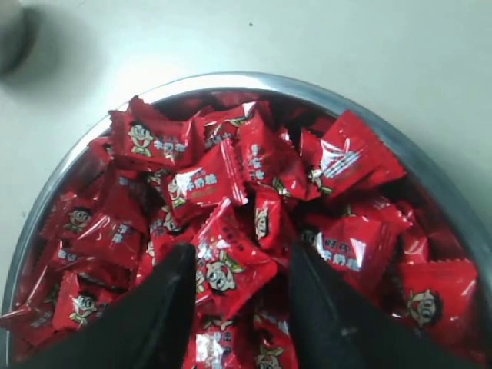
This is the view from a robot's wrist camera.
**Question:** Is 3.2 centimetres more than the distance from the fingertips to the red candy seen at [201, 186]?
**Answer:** No.

